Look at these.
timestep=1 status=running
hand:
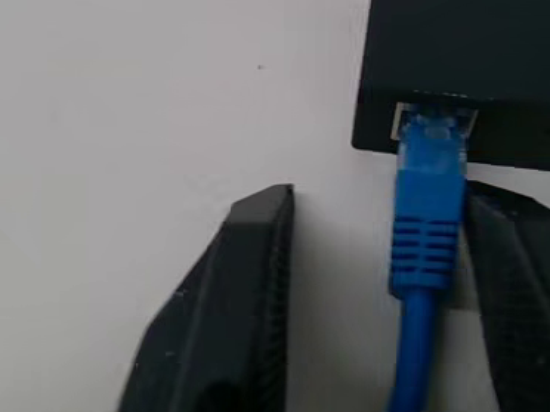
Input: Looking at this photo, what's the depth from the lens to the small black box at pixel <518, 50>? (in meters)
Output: About 0.097 m.
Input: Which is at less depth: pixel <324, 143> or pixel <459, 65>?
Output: Pixel <459, 65>.
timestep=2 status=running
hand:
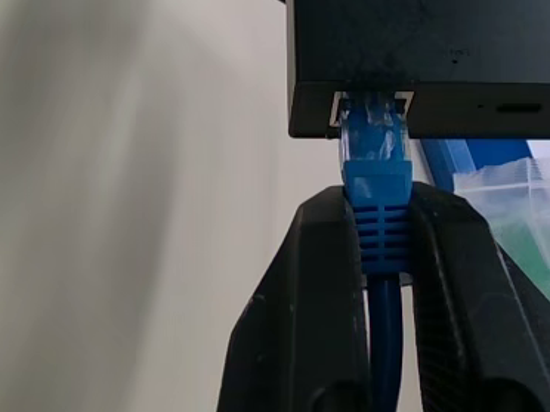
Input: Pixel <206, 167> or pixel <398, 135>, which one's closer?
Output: Pixel <398, 135>.
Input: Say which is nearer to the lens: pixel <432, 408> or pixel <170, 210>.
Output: Pixel <432, 408>.
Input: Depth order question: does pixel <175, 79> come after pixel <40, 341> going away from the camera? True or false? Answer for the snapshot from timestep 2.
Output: True.
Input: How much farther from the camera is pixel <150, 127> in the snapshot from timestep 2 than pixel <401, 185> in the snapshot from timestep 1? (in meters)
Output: 0.142 m.
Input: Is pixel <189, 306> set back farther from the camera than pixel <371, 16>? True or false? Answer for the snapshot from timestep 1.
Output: False.
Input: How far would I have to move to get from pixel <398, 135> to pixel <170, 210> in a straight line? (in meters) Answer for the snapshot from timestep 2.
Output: About 0.152 m.
